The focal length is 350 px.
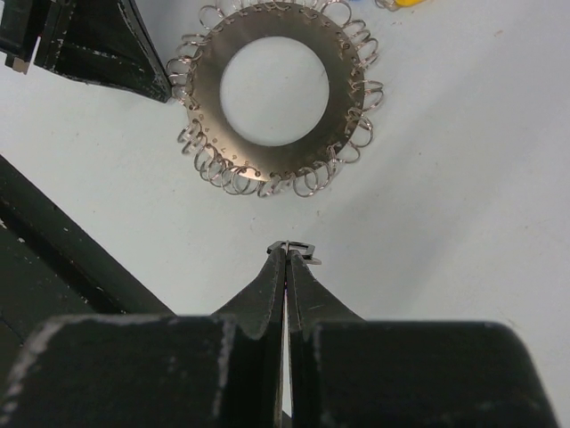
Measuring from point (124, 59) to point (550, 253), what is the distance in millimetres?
329

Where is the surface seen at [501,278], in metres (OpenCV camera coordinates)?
(0.155, 0.045, 0.251)

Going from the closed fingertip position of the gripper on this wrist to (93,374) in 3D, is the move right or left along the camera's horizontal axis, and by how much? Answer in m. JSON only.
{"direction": "left", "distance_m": 0.017}

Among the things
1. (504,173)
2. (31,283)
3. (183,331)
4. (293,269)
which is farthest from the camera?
(31,283)

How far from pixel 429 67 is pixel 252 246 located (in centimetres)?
19.0

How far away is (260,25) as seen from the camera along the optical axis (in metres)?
0.272

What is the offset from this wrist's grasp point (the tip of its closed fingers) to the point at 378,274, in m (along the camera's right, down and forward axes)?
(0.068, 0.026, 0.111)

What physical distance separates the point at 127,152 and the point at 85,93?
64 millimetres

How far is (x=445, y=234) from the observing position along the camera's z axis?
0.839 feet

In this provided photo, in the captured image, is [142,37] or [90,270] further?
[90,270]

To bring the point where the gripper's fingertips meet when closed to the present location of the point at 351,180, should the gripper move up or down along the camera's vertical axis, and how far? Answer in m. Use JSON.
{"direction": "up", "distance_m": 0.044}

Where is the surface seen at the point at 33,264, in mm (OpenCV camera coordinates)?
(-215, 40, 289)

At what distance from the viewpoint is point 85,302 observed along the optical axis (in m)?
0.285

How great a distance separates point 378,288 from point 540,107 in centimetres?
17.6

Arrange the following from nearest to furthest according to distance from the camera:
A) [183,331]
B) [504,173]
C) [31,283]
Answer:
[183,331] < [504,173] < [31,283]

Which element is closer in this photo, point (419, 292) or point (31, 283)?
point (419, 292)

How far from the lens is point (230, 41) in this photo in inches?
10.81

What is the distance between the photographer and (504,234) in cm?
25.1

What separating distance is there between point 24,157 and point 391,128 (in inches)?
12.01

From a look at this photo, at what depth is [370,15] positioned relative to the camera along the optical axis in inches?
10.40

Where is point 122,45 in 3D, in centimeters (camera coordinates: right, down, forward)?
(-10.9, -11.2, 22.5)

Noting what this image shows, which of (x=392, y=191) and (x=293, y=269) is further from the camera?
(x=392, y=191)

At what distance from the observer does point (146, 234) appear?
0.281 meters

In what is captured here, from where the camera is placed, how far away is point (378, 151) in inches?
10.31

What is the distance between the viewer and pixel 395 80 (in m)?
0.261

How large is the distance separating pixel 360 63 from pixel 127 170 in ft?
0.666

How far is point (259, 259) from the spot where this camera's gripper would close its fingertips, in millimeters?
124
